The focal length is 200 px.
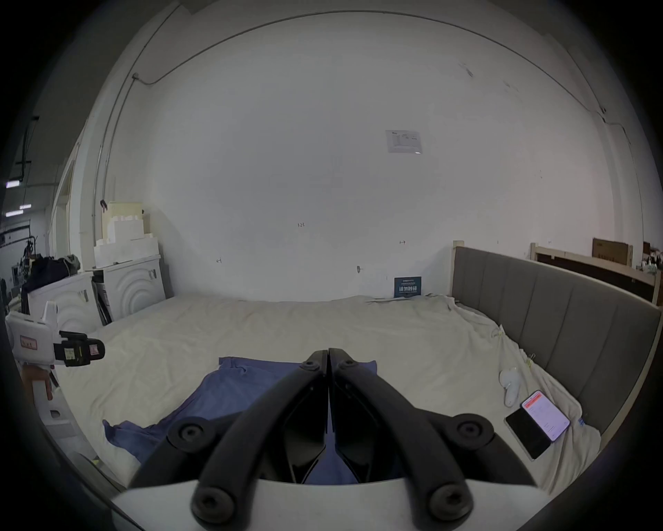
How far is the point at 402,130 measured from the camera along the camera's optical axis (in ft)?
3.28

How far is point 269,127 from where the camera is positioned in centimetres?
106.9

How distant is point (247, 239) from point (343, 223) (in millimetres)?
640

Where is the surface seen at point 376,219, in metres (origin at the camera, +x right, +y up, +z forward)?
(0.266, 0.276, 1.128)

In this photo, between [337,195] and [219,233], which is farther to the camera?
[219,233]

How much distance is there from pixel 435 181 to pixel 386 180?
1.056 feet

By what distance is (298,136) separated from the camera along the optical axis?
1.07m

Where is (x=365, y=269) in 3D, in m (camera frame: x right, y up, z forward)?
(0.206, -0.022, 1.186)

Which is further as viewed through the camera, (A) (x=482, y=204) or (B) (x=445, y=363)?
(A) (x=482, y=204)

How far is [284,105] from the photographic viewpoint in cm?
102.7

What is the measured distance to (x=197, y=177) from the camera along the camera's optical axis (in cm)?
117.9

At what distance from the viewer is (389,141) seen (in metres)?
1.03

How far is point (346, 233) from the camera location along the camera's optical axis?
116.0 centimetres

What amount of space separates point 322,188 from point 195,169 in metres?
1.04

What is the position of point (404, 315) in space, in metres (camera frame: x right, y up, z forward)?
(0.344, -0.232, 0.866)

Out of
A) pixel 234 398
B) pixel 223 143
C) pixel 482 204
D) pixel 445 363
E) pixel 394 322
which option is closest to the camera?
pixel 234 398

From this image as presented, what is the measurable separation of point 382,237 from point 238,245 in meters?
0.95

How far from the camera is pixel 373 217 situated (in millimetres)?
1128

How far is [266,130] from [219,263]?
0.99 m

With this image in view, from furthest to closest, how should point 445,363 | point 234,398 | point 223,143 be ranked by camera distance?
point 223,143 → point 445,363 → point 234,398

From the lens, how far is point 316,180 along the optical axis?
1.12 m

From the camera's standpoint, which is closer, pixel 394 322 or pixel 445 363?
pixel 445 363

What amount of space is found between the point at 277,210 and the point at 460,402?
4.154 feet
